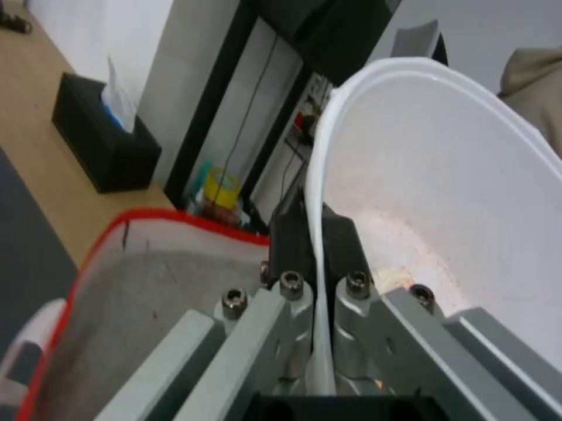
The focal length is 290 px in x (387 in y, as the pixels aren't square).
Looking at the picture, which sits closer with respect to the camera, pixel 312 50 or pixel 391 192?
pixel 391 192

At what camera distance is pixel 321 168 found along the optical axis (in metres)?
0.126

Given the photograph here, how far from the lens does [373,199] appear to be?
0.213 metres

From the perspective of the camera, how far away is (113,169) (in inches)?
23.43

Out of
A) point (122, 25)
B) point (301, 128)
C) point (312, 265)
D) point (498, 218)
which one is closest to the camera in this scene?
point (312, 265)

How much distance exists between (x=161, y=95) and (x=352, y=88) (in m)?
0.763

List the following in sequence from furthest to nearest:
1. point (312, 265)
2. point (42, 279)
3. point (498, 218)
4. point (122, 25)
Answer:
point (122, 25) > point (42, 279) > point (498, 218) > point (312, 265)

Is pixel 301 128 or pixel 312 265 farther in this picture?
pixel 301 128

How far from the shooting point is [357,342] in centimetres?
9.1

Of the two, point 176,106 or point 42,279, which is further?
point 176,106

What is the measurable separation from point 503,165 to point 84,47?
1.009 m

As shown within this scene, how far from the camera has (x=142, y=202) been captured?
0.683 meters

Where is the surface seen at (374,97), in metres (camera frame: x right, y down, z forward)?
(0.059, -0.054, 0.181)

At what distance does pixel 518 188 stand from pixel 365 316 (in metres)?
0.178

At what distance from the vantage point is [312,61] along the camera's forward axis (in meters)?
0.889

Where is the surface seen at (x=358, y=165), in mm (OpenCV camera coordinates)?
(54, -24, 200)

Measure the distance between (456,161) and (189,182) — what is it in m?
0.931

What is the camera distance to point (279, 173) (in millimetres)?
1674

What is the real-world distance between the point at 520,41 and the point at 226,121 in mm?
2169

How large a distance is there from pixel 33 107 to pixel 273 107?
2.641 ft

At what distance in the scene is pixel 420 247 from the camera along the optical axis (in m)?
0.220

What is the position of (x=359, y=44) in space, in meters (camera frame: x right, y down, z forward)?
(0.313, -0.500, 1.131)

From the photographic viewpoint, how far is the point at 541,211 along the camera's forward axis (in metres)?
0.188
